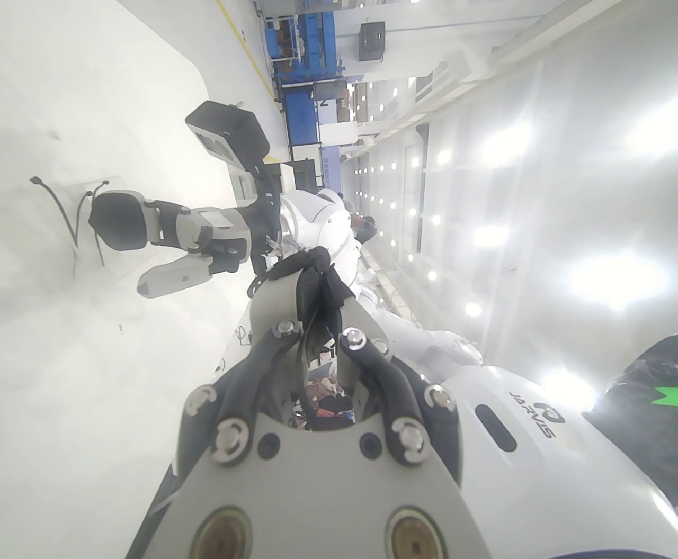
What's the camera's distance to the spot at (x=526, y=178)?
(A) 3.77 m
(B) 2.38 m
A

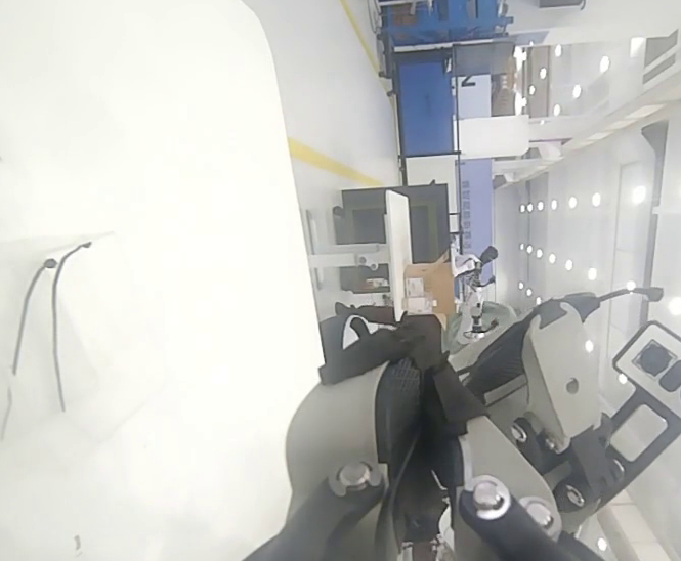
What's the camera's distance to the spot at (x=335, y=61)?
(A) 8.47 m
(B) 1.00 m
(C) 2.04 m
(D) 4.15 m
D

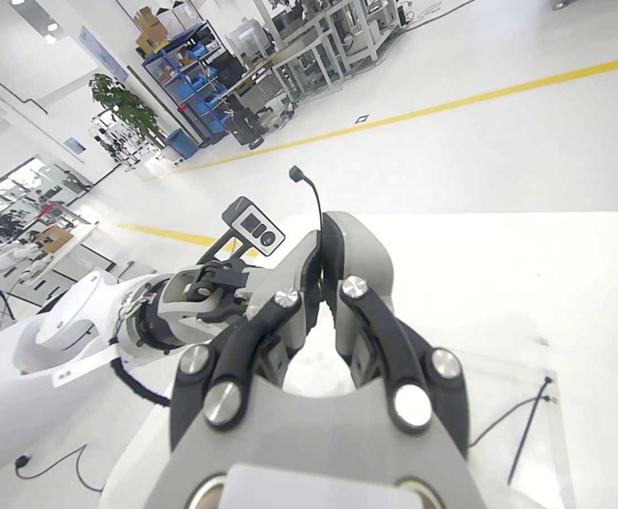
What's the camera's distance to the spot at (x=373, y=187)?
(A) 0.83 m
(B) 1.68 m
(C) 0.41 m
B

